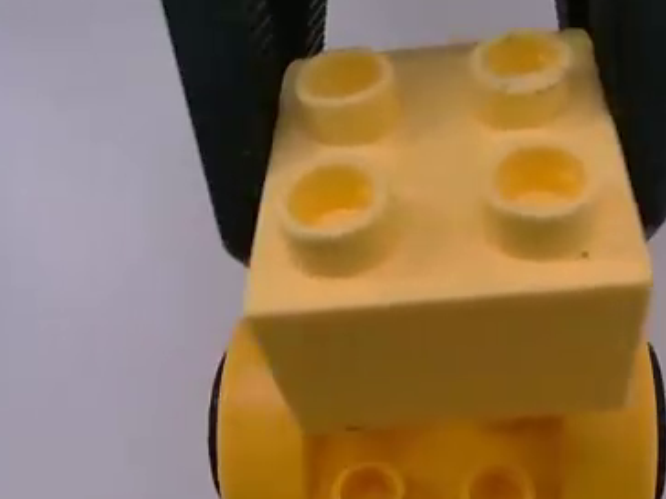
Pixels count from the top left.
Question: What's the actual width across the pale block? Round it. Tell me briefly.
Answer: Maybe 3 centimetres.

